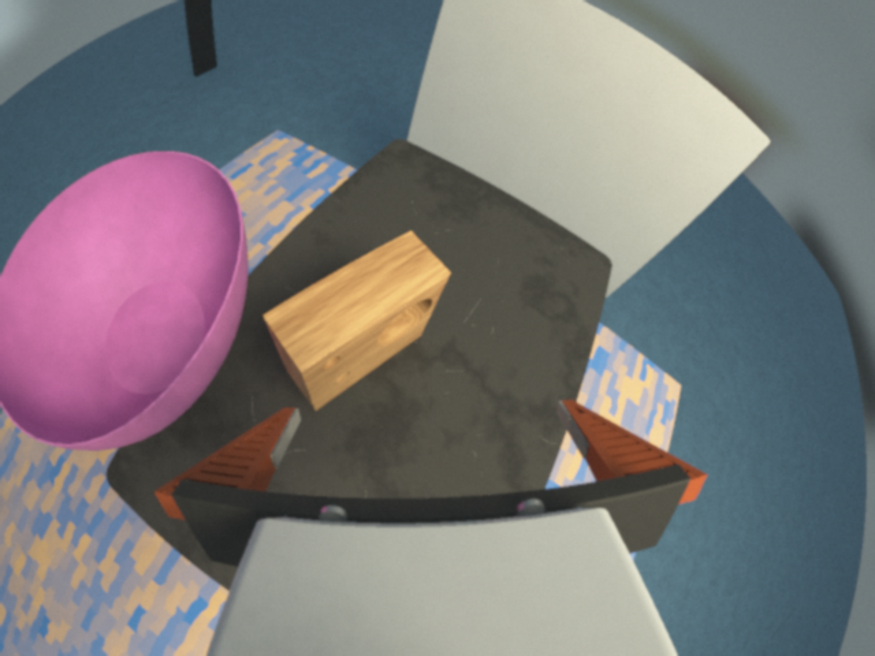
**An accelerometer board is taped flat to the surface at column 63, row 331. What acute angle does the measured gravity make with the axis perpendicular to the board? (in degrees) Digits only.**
50

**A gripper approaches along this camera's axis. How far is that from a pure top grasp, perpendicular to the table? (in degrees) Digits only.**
29

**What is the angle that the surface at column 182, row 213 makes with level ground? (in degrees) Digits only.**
60

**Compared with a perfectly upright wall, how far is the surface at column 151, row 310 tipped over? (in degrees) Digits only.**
90

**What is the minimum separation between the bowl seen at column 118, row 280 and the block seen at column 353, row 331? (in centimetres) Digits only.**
2

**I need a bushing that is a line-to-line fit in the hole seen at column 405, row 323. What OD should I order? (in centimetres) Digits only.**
4

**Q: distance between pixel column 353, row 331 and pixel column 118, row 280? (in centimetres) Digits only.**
23

